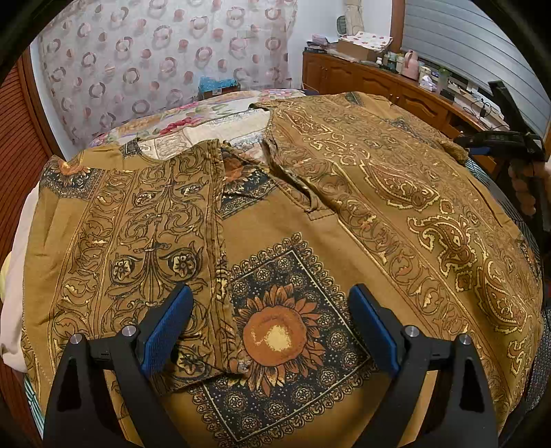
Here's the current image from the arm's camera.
<question>Tell me the distance from the viewpoint to the sunflower square seen at x=278, y=337. A rough figure will do.</question>
<answer>102mm</answer>
<question>If I'm looking through this camera, how far away is the mustard-brown patterned garment seen at x=309, y=213? A rough figure will do.</question>
<answer>149mm</answer>
<question>What's the range from the camera to the spot at x=291, y=194? A rough figure will do.</question>
<answer>158mm</answer>
<question>Which one is farther, camera-wise: the spot at x=266, y=105 or the spot at x=449, y=260?</question>
<answer>the spot at x=266, y=105</answer>
